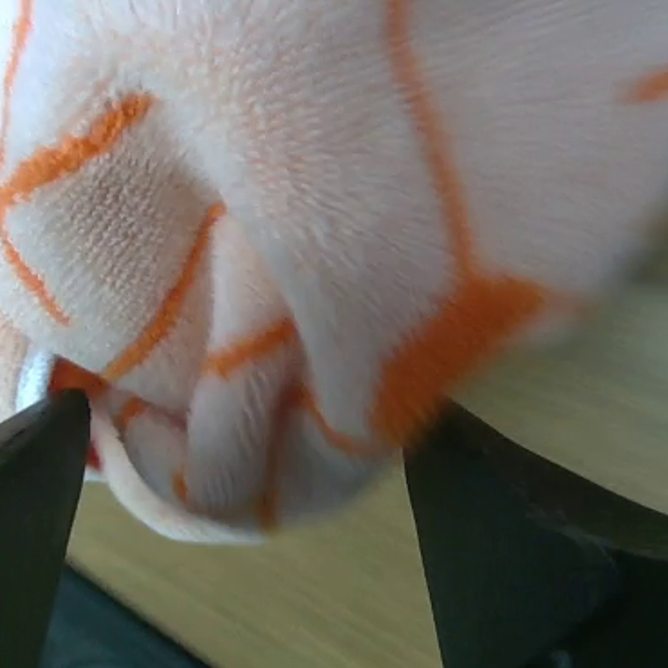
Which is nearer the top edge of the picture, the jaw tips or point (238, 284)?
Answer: Point (238, 284).
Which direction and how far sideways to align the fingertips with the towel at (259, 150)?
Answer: Right by 0.4 cm.
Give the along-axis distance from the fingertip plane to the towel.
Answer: 0.6 cm.
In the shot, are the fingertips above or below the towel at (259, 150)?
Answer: Below.
